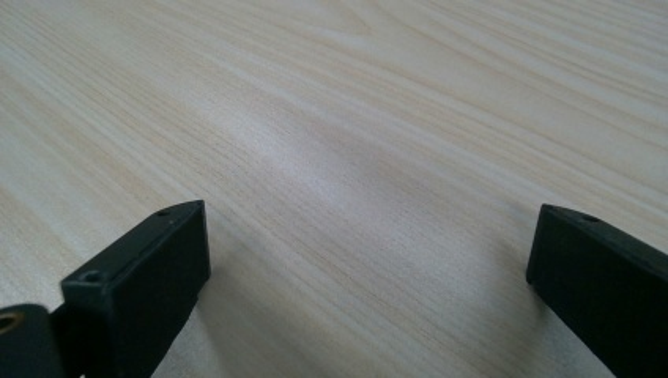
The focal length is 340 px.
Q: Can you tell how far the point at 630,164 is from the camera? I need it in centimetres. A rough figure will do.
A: About 12 centimetres
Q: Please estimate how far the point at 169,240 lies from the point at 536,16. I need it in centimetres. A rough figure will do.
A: About 17 centimetres
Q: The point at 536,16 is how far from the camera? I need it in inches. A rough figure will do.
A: About 6 inches
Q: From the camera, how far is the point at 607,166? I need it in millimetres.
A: About 116 millimetres
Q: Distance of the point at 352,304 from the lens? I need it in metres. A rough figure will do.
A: About 0.10 metres
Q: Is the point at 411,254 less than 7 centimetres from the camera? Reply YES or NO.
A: NO
